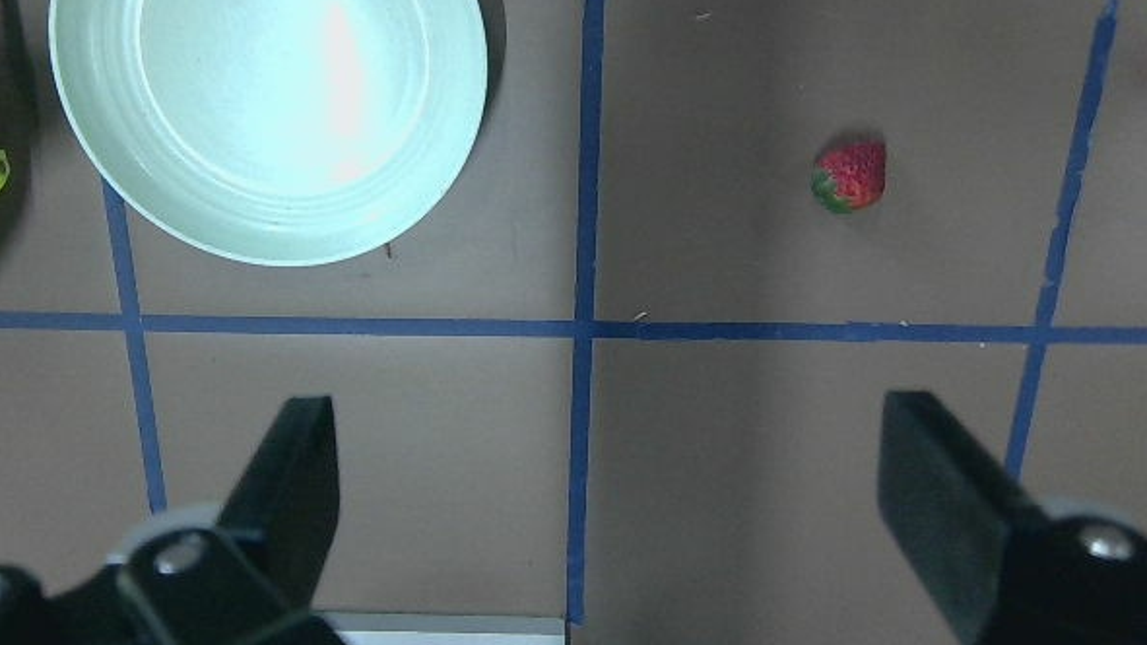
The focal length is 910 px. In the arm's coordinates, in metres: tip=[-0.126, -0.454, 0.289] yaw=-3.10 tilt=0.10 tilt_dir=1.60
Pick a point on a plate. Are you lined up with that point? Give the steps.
Plate: pixel (268, 43)
Where the gripper would land: (578, 93)
Error right in the image ~ -0.144 m
Error up in the image ~ 0.027 m
Image right, in the arm's axes = (cos(yaw), sin(yaw)) = (cos(-3.10), sin(-3.10)) = (-0.999, -0.042)
Image up, in the arm's axes = (-sin(yaw), cos(yaw)) = (0.042, -0.999)
Move = error right * image right + error up * image up = -0.144 * (-0.999, -0.042) + 0.027 * (0.042, -0.999) = (0.145, -0.021) m
Goal = tip + move = (-0.126, -0.454) + (0.145, -0.021) = (0.019, -0.475) m
Length of the move = sqrt(0.145**2 + (-0.021)**2) = 0.147 m
Lined up (within 0.02 m)? 0.147 >= 0.02, so no
